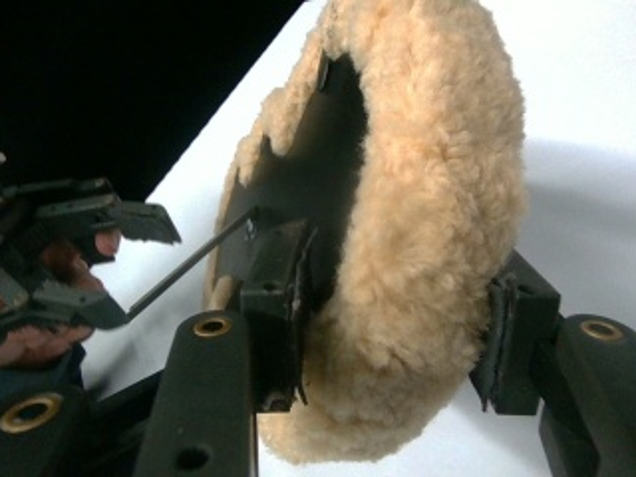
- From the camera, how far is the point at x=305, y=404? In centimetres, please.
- Roughly 8.7 centimetres from the viewpoint.
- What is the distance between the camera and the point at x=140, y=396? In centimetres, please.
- Roughly 6.7 centimetres from the viewpoint.
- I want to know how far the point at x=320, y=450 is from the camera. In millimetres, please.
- Estimated at 93 millimetres.
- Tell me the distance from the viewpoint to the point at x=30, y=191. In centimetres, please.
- About 26.3 centimetres from the camera.
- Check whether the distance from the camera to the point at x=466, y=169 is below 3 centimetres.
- no
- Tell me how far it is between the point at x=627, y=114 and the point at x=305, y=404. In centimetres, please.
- Approximately 22.2 centimetres.
